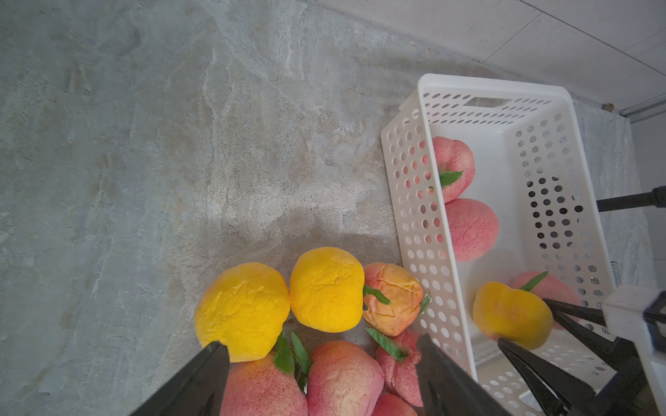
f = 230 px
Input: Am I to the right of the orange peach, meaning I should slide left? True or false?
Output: False.
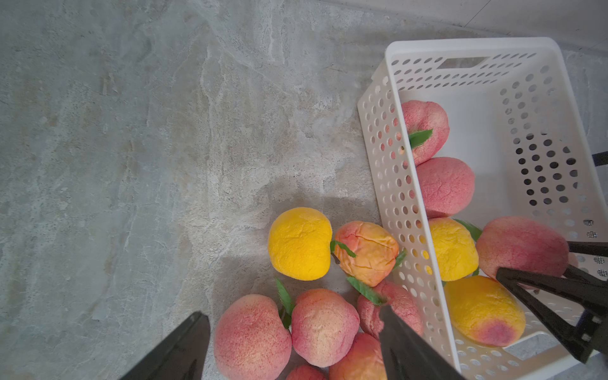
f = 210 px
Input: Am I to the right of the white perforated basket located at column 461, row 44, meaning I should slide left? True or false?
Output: False.
